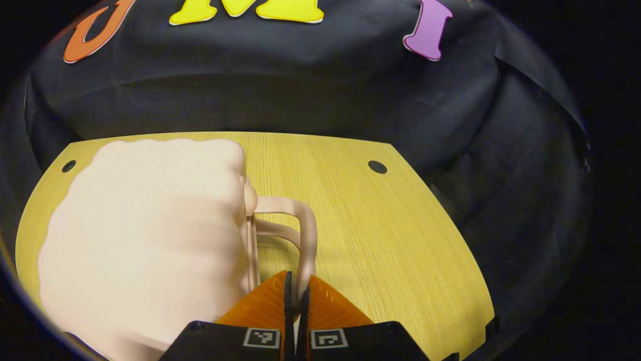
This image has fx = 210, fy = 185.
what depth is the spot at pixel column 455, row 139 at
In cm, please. 60.2 cm
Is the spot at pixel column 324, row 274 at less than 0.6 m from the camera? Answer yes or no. yes
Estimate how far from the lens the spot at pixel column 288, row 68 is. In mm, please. 395 mm
